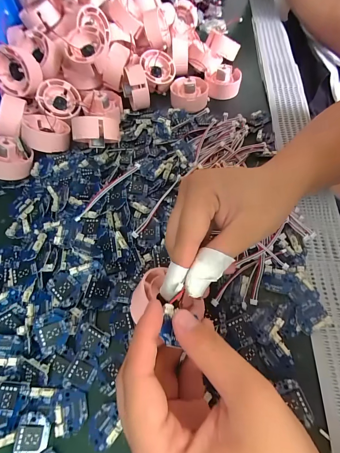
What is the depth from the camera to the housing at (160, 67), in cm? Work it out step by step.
Edges: (140, 64), (174, 64)
Actual size across the view ≈ 5.0 cm
Size in the image = 174 - 140 = 34 px
Focal length ≈ 250 px
Depth = focal length × actual size / size in the image = 250 × 5.0 / 34 = 36.8 cm
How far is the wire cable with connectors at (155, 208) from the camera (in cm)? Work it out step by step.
Edges: (181, 178), (133, 237)
Actual size across the view ≈ 7.8 cm
Size in the image = √((181 - 133)² + (237 - 178)²) = 76 px
Depth = focal length × actual size / size in the image = 250 × 7.8 / 76 = 25.7 cm
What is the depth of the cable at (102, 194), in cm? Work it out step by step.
Edges: (75, 218), (138, 163)
Actual size across the view ≈ 8.7 cm
Size in the image = √((138 - 75)² + (218 - 163)²) = 84 px
Depth = focal length × actual size / size in the image = 250 × 8.7 / 84 = 25.9 cm
